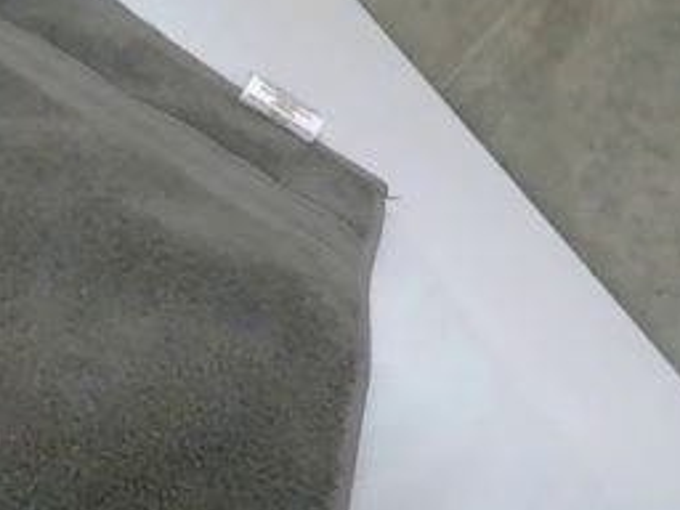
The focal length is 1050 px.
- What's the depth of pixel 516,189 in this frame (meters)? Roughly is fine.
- Roughly 0.72 m
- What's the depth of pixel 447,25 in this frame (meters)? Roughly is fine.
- Roughly 0.74 m
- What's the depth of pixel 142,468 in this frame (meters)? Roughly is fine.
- Roughly 0.36 m
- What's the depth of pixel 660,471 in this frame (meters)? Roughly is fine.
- Roughly 0.59 m
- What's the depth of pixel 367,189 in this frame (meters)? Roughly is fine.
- Roughly 0.59 m
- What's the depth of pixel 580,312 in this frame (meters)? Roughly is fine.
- Roughly 0.66 m
